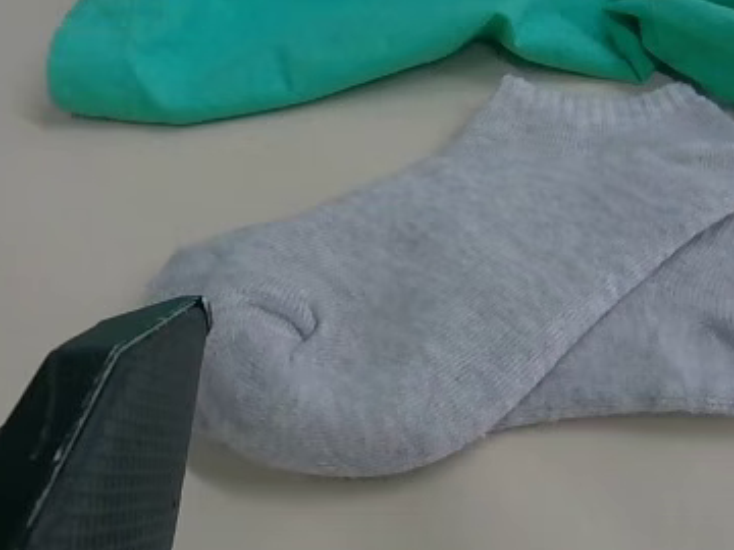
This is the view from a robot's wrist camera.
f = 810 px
Query: what depth is the point at (355, 516) at
Result: Estimated at 170 mm.
Query: What is the depth value of the point at (588, 151)?
Result: Looks like 253 mm.
Query: How far into the scene is the socks at pixel (480, 286), counting from the camera?
Result: I'd estimate 202 mm.
Query: How far is the point at (84, 508) from where the picture was taken?
Result: Somewhere near 65 mm.
Query: How far is the point at (533, 229) from where the picture was taken?
Result: It's roughly 219 mm from the lens.
Query: the point at (594, 253) or the point at (82, 426) nearer to camera
Result: It looks like the point at (82, 426) is nearer.
